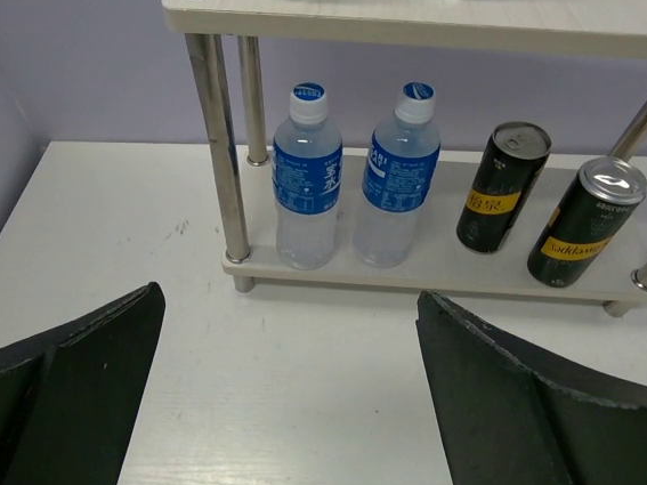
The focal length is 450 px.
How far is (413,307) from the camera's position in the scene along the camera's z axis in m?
0.550

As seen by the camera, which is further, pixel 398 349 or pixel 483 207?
pixel 398 349

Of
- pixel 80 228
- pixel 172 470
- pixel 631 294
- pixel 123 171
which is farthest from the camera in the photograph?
pixel 123 171

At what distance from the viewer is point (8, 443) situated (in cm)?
7.2

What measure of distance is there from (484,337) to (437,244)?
1.442ft

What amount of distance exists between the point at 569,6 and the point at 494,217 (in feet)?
0.715

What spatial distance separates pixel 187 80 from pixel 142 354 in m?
0.585

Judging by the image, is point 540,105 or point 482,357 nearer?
point 482,357

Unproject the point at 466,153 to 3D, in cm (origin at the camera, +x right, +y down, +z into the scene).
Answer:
(23.0, -14.4, 73.1)

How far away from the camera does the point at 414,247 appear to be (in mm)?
528

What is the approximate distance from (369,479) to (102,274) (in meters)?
0.398

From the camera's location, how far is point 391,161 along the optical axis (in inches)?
15.26

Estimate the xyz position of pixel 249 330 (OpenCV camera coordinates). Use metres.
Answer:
(-0.087, 0.103, 0.521)

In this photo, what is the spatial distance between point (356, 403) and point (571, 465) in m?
0.434

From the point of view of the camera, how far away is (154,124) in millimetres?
691

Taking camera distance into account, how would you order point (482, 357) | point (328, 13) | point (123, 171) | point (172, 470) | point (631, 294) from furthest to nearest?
point (123, 171) → point (631, 294) → point (172, 470) → point (328, 13) → point (482, 357)

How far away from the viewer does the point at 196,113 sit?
675mm

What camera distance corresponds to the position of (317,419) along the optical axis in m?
0.463

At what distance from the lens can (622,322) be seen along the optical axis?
1.809 ft

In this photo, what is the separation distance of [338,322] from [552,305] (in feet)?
0.883

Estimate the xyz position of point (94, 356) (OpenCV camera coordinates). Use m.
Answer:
(-0.053, 0.026, 0.101)

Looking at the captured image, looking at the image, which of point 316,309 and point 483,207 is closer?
point 483,207

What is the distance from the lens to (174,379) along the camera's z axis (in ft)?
1.574
